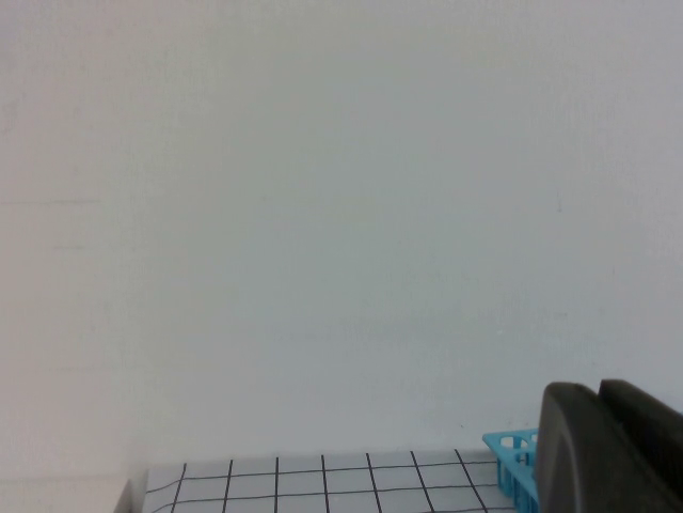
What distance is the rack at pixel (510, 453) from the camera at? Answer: Its depth is about 0.591 m.
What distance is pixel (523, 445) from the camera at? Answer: Its depth is about 0.618 m.
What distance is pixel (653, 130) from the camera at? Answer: Its depth is about 0.633 m.
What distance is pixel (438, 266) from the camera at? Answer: Its depth is about 0.641 m.
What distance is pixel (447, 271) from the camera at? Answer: Its depth is about 0.643 m.
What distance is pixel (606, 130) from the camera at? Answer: Its depth is about 0.628 m.
